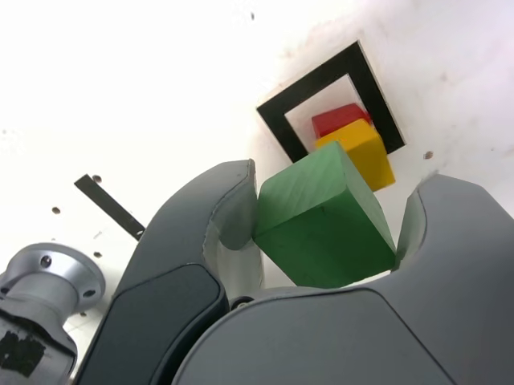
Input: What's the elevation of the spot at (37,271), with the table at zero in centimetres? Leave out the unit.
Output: 2.2
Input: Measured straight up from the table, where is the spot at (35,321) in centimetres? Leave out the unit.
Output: 7.7
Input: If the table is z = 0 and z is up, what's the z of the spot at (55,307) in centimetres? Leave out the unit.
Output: 5.3
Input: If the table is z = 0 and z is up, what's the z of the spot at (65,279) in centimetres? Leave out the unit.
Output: 2.2
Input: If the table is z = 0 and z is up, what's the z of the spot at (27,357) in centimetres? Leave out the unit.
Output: 10.4
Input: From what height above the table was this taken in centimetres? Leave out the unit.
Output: 27.3
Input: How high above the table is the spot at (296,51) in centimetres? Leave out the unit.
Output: 0.0
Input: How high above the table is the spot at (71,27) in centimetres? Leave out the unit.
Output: 0.0
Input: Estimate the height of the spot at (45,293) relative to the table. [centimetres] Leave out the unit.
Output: 4.6
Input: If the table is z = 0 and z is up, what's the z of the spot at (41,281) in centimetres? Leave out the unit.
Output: 3.4
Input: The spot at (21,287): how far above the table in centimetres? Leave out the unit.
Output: 4.2
